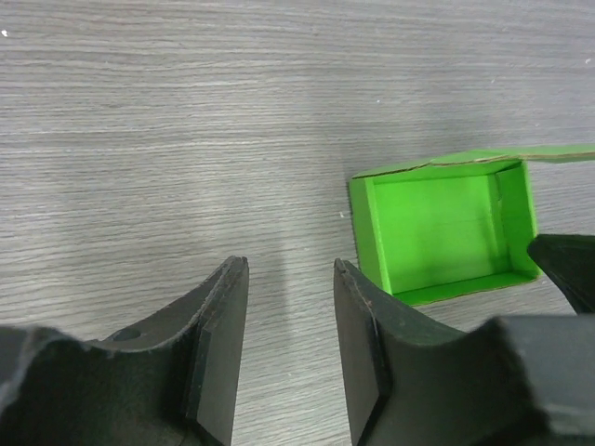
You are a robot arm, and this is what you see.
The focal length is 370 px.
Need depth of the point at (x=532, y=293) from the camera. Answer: About 27.5 cm
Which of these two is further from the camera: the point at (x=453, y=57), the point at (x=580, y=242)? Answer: The point at (x=453, y=57)
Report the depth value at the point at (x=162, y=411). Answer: About 6.1 cm
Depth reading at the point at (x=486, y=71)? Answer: About 28.2 cm
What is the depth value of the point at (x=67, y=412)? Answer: About 4.1 cm
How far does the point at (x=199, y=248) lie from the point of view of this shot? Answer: About 20.6 cm
